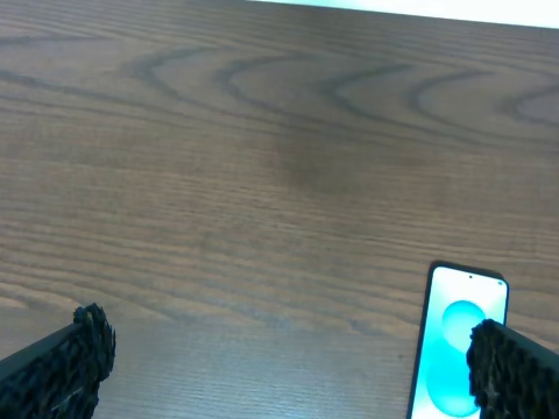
In the photo, the phone is found to the right of the gripper.
The fingertips would come level with the phone after a forward move of 214 mm.
